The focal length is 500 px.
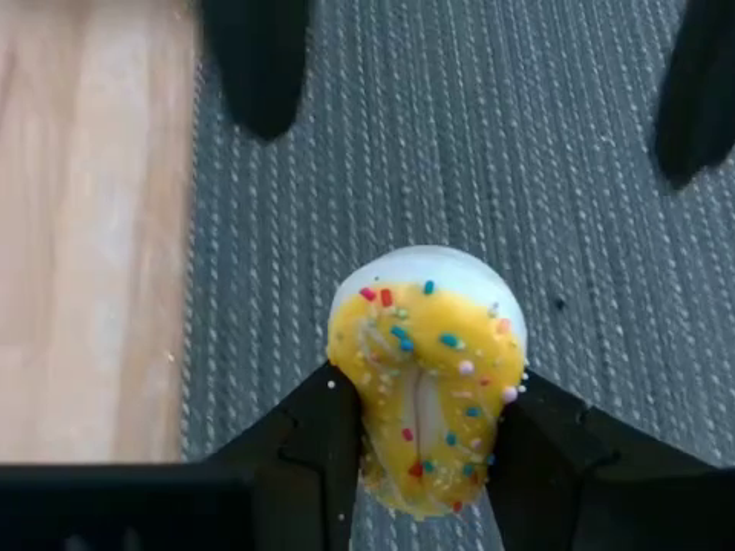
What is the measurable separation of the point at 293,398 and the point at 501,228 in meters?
0.136

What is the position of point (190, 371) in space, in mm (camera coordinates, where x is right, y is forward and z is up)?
(-57, 160, -31)

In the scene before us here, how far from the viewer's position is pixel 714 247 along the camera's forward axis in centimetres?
20.5

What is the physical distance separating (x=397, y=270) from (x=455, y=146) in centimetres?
13.8

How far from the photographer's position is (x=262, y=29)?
0.070 meters

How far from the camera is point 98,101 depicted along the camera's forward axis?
0.182 m

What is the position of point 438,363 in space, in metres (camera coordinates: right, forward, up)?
(0.011, 0.074, -0.013)

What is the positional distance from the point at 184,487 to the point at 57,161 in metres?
0.178

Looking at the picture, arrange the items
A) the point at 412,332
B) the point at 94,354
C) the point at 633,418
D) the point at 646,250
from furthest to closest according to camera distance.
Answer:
the point at 646,250 → the point at 633,418 → the point at 94,354 → the point at 412,332

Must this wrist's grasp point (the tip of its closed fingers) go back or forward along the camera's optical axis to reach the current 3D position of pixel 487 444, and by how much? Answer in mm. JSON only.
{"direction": "back", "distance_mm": 27}

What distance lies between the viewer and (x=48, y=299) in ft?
0.524

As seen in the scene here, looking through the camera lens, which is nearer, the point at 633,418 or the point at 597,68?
the point at 633,418

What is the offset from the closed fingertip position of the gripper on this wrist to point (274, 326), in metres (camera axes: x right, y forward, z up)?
(-0.042, 0.059, 0.002)

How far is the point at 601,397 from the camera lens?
17.8cm

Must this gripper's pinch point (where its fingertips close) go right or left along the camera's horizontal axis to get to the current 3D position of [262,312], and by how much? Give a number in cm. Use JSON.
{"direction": "left", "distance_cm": 4.6}

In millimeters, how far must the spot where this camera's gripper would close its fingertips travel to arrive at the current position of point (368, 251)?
78

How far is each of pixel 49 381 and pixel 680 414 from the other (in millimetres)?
216

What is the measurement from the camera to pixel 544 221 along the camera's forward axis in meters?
0.196

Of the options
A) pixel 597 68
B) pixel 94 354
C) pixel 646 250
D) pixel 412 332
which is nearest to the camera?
pixel 412 332

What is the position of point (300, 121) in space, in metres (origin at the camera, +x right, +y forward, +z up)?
(-0.026, 0.192, 0.060)

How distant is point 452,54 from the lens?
21.3 centimetres

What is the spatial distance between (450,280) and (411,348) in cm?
1.2

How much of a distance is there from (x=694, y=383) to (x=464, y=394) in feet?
0.507

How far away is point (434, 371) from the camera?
0.076 meters

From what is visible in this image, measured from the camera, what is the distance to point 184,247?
0.171 meters

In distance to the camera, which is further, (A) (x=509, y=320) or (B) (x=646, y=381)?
(B) (x=646, y=381)

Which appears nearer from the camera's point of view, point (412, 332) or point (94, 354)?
point (412, 332)
